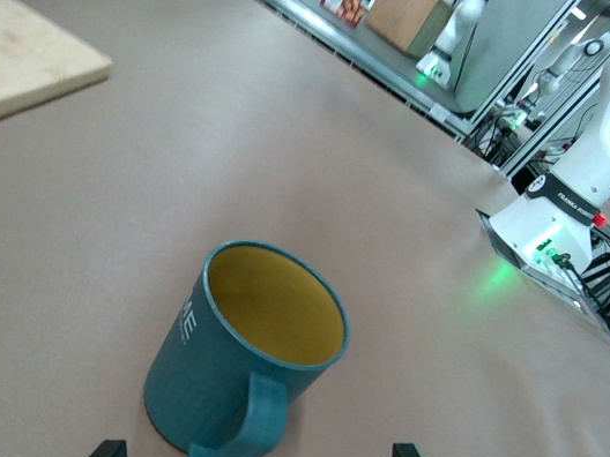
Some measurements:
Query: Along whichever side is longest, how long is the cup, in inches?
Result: about 4.6 inches
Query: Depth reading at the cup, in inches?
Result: about 10.3 inches
